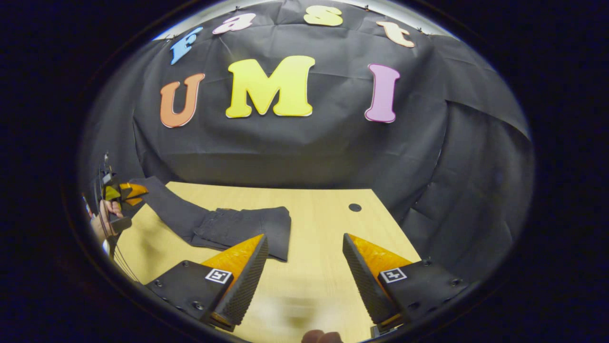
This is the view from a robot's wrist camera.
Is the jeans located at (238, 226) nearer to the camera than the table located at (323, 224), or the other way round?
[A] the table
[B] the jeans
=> [B]
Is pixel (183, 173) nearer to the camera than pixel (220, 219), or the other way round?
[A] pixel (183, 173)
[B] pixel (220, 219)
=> [B]
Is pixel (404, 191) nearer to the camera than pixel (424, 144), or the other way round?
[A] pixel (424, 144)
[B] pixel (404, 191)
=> [A]
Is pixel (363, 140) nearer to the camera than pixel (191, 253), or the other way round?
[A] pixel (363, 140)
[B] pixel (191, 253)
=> [B]
